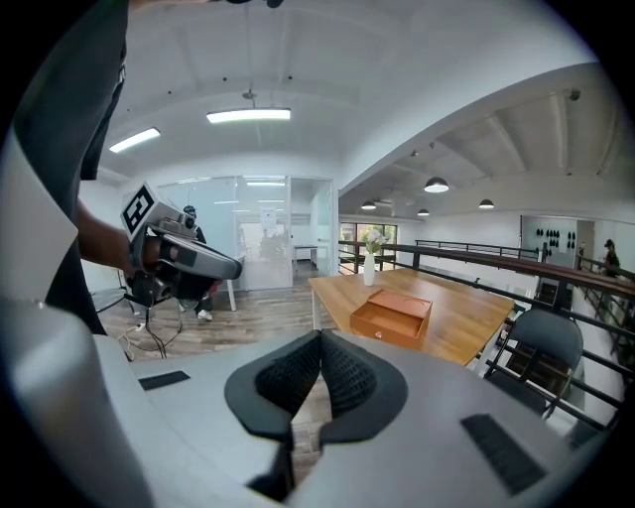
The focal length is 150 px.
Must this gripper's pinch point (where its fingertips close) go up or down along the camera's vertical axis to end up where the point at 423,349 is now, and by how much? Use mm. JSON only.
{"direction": "down", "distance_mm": 256}

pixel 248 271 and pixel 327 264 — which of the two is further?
pixel 327 264

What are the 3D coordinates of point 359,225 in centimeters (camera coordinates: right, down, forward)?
(161.2, -117.6, 590.8)

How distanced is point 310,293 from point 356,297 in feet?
7.287

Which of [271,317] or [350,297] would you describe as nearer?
[350,297]

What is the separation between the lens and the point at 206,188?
262.6 cm

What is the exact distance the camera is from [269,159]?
292.4cm

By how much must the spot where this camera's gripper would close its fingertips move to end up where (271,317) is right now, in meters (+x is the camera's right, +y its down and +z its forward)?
(-0.700, 0.870, 1.921)

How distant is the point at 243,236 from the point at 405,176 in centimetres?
601.8

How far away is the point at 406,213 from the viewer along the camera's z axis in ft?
20.110

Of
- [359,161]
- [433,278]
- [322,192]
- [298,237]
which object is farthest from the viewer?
[298,237]

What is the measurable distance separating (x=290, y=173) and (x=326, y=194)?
103.8 cm

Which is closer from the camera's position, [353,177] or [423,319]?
[423,319]

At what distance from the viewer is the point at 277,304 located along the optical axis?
8.109ft

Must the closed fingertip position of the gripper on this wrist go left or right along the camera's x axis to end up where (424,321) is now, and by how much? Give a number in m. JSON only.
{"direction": "right", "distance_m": 0.370}

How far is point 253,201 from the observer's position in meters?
2.959

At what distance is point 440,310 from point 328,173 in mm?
3529

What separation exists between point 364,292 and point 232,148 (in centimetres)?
387.8

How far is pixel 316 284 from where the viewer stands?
106.7cm

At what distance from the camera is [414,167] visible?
4.332 m

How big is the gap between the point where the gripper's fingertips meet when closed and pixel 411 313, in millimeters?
552

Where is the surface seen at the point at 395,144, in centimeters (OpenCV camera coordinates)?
(95.8, -140.5, 153.2)

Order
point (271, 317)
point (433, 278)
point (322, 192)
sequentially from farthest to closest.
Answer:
point (322, 192) > point (271, 317) > point (433, 278)

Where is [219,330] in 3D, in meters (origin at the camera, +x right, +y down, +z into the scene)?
(-1.290, 0.983, 1.596)

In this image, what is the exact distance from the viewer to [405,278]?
3.666 ft

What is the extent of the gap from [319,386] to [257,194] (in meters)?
3.374

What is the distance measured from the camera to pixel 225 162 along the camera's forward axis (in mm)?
2675
